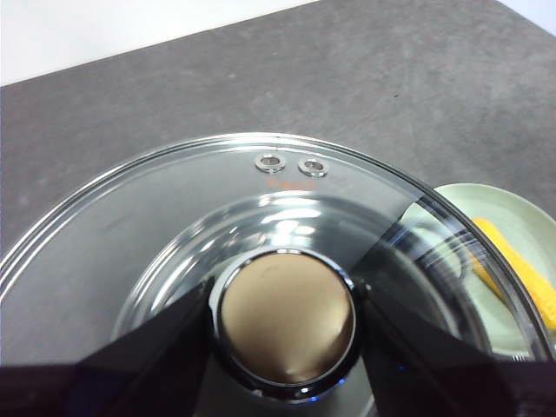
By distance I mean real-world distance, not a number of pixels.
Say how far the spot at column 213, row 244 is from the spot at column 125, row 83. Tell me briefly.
0.519 m
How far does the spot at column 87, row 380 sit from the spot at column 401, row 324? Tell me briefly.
Roughly 0.068 m.
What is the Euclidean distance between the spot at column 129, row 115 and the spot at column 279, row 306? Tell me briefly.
Just about 0.526 m.
